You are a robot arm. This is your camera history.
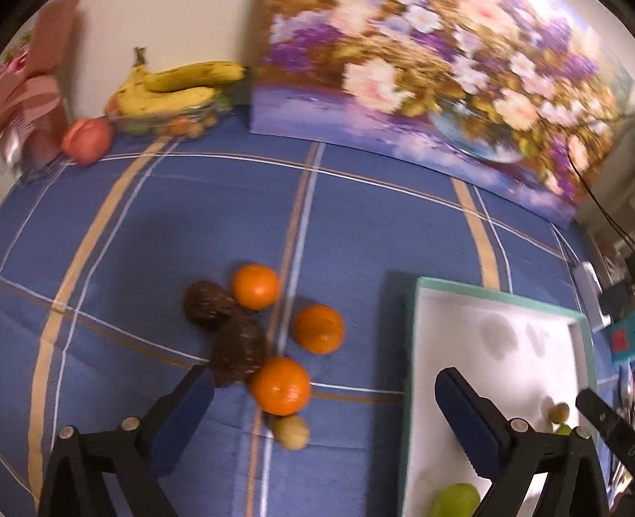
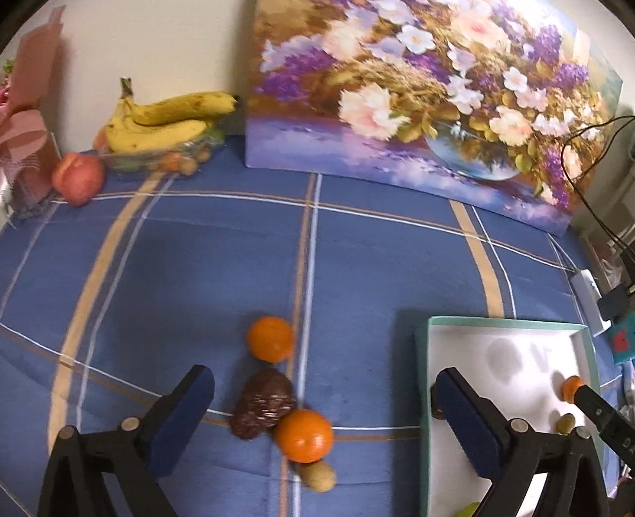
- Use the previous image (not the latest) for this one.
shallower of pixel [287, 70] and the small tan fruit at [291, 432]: The small tan fruit at [291, 432]
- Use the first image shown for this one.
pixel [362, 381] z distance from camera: 18.3 cm
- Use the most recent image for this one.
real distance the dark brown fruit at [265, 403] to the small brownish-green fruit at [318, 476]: 6.3 cm
